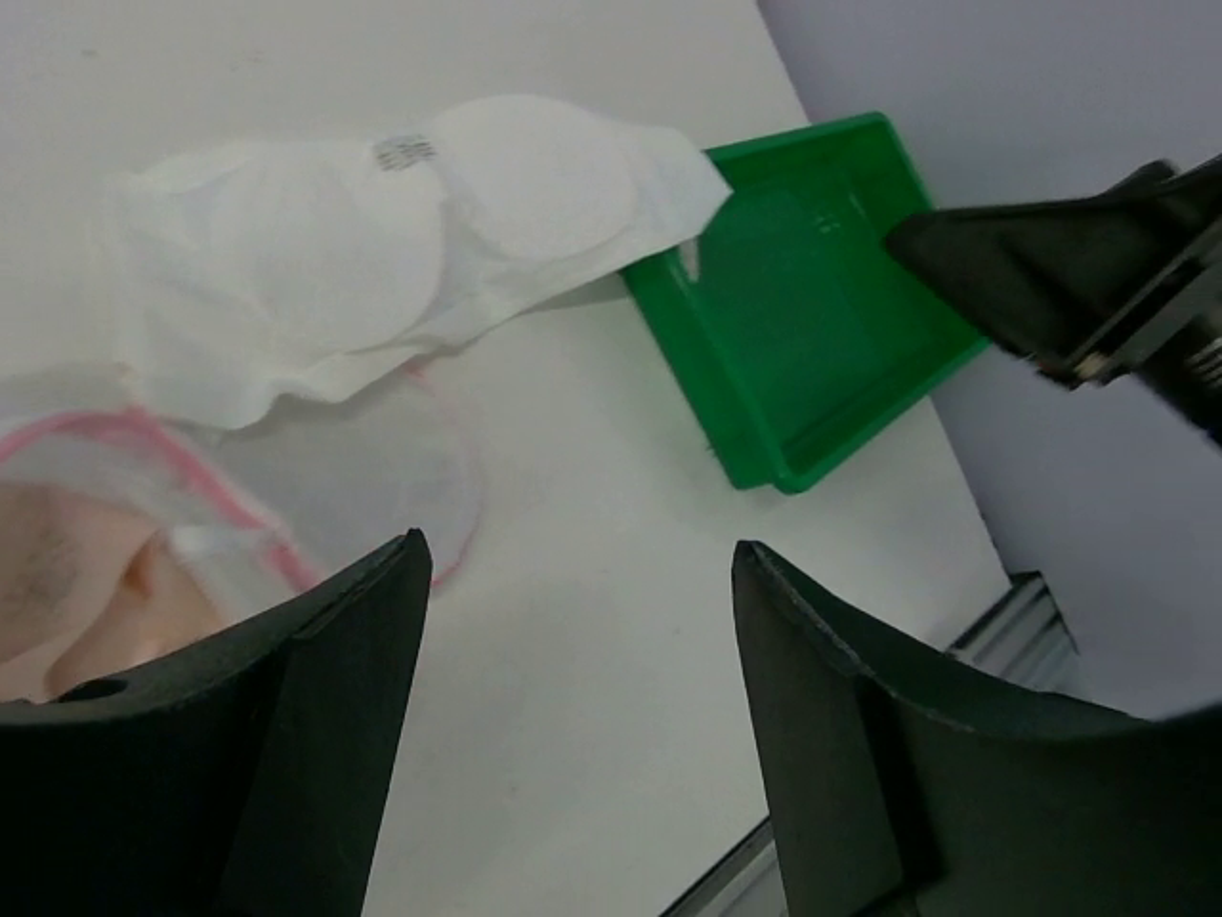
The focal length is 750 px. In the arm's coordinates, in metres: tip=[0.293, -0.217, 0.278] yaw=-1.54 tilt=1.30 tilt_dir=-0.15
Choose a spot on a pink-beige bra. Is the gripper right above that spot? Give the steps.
Pink-beige bra: pixel (48, 575)
Spot straight below the gripper: (290, 662)
Error right in the picture ≈ -0.100 m
Error up in the picture ≈ 0.017 m
Picture right, in the arm's axes = (cos(yaw), sin(yaw)) = (cos(-1.54), sin(-1.54)) = (0.031, -1.000)
Picture up, in the arm's axes = (-sin(yaw), cos(yaw)) = (1.000, 0.031)
Move = error right × picture right + error up × picture up = -0.100 × (0.031, -1.000) + 0.017 × (1.000, 0.031) = (0.014, 0.101) m
Target = tip + move = (0.293, -0.217) + (0.014, 0.101) = (0.307, -0.116) m
Length of the move = √(0.014² + 0.101²) = 0.102 m
Lined up (within 0.02 m)? 0.102 ≥ 0.02, so no
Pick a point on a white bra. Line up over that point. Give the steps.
White bra: pixel (382, 230)
Spot straight below the gripper: (290, 662)
Error right in the picture ≈ 0.009 m
Error up in the picture ≈ 0.246 m
Picture right, in the arm's axes = (cos(yaw), sin(yaw)) = (cos(-1.54), sin(-1.54)) = (0.031, -1.000)
Picture up, in the arm's axes = (-sin(yaw), cos(yaw)) = (1.000, 0.031)
Move = error right × picture right + error up × picture up = 0.009 × (0.031, -1.000) + 0.246 × (1.000, 0.031) = (0.246, -0.001) m
Target = tip + move = (0.293, -0.217) + (0.246, -0.001) = (0.539, -0.218) m
Length of the move = √(0.246² + (-0.001)²) = 0.246 m
Lined up to begin with (within 0.02 m)? 0.246 ≥ 0.02, so no
